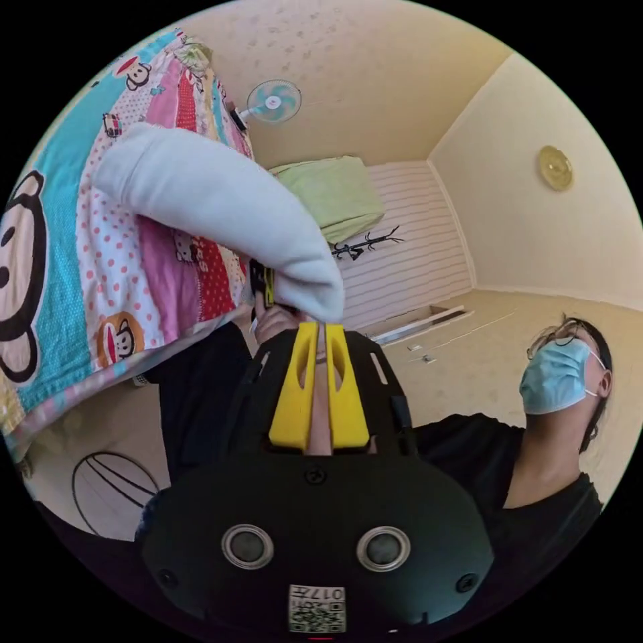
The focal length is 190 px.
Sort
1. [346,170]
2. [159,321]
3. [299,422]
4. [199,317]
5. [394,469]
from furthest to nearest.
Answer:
1. [346,170]
2. [199,317]
3. [159,321]
4. [299,422]
5. [394,469]

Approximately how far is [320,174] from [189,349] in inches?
101.01

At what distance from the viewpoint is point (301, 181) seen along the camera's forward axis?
193.9 cm

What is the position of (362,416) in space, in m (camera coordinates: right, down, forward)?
(0.015, 0.035, 0.069)

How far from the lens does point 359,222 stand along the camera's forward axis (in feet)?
7.303

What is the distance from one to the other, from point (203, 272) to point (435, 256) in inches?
123.07

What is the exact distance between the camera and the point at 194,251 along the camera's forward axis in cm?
33.0

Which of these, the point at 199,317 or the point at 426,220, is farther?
the point at 426,220

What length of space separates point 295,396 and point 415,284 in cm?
301.7

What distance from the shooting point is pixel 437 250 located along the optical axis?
99.48 inches

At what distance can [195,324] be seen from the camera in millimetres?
330

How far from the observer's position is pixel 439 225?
2.438 meters

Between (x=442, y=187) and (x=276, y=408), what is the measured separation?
12.448 feet

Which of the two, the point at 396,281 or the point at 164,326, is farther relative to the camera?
the point at 396,281

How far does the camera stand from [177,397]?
272mm

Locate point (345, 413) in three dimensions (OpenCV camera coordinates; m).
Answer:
(0.008, 0.034, 0.070)

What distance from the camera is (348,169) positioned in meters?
1.952

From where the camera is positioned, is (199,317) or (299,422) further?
(199,317)

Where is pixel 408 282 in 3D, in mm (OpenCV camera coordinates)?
(1259, -697, 2659)

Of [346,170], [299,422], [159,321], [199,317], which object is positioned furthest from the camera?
[346,170]

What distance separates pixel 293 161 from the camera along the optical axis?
183.6 centimetres

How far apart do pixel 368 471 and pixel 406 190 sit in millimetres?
3409

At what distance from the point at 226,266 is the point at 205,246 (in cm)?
9.0
